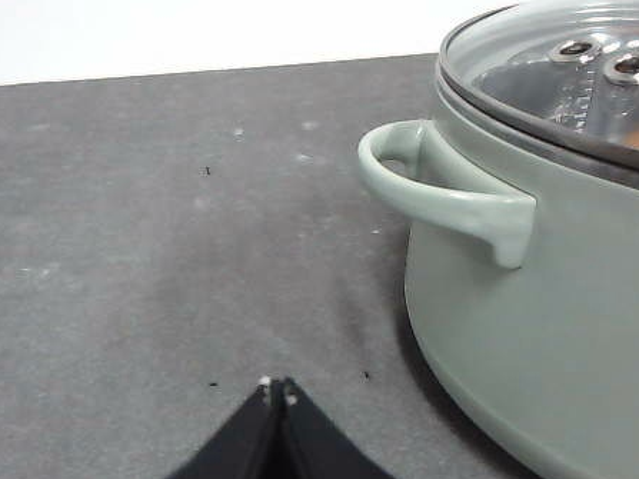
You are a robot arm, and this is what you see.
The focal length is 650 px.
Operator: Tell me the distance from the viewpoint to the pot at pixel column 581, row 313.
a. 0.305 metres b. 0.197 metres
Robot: b. 0.197 metres
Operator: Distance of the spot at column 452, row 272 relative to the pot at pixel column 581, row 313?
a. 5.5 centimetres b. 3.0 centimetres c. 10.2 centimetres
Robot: a. 5.5 centimetres
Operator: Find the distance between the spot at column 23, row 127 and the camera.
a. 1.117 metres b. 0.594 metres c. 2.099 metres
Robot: b. 0.594 metres
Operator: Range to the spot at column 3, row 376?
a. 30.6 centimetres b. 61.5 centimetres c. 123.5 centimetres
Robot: a. 30.6 centimetres
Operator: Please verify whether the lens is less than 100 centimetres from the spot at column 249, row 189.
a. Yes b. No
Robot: a. Yes
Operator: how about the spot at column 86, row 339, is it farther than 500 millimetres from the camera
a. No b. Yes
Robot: a. No
